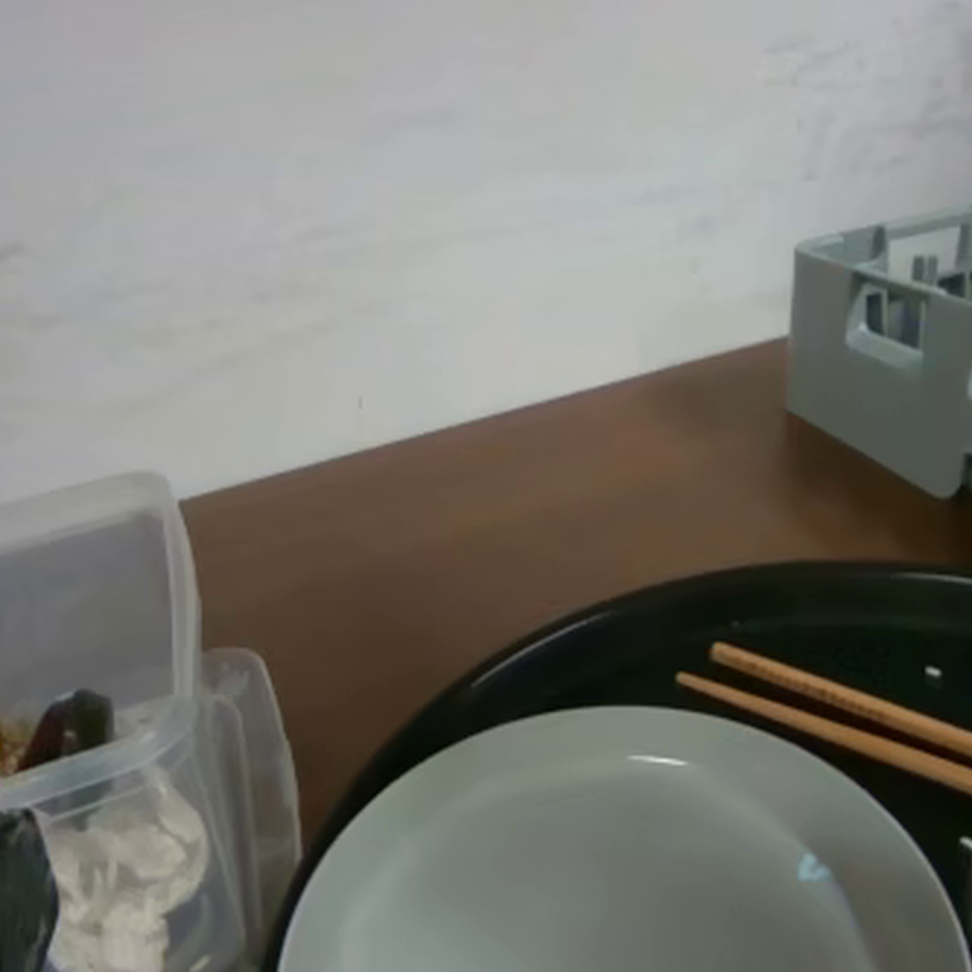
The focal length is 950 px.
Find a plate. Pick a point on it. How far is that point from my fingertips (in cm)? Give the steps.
Where the fingertips would meet: at (509, 857), depth ≈ 9.5 cm
Plate: at (623, 880), depth ≈ 30.2 cm
Ahead = object depth - fingertip depth = 30.2 - 9.5 = 20.7 cm
Right of the fingertips ≈ 3.4 cm
Down from the fingertips ≈ 8.0 cm
Distance = √(ahead² + right² + down²) = √(20.7² + 3.4² + 8.0²) = 22.5 cm
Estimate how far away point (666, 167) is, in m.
0.641
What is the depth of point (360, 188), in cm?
57.2
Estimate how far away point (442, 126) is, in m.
0.575
